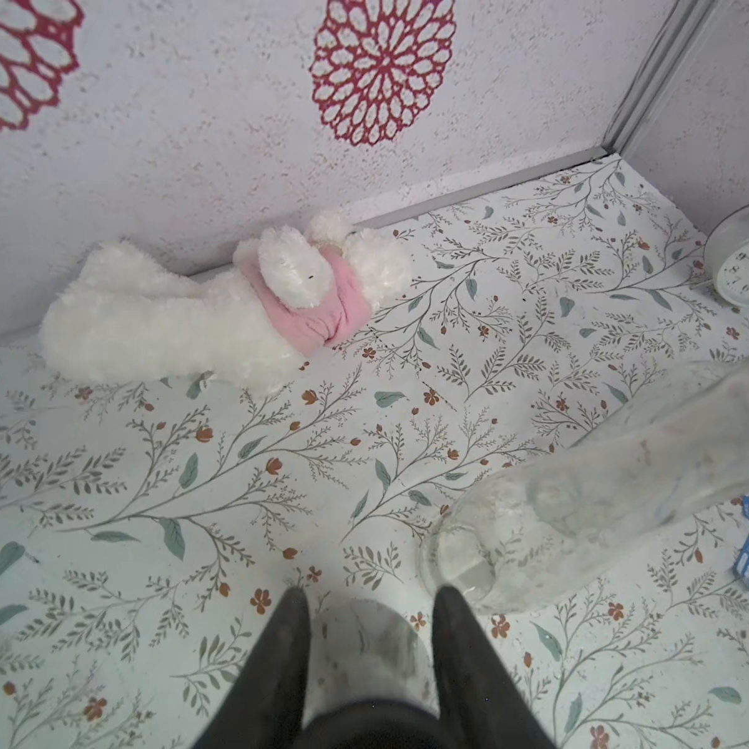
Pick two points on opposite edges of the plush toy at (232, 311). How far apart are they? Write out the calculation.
True size ~ 28.8 cm
Edges: (40, 337), (407, 288)
Apparent size = sqrt((407 - 40)**2 + (337 - 288)**2) = 370 px
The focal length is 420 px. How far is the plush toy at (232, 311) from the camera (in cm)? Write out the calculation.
Distance = focal length * true size / apparent size = 420 * 28.8 / 370 = 32.7 cm
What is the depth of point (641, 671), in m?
0.334
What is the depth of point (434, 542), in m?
0.360
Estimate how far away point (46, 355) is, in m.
0.300
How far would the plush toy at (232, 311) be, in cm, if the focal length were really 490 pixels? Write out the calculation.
Distance = focal length * true size / apparent size = 490 * 28.8 / 370 = 38.1 cm
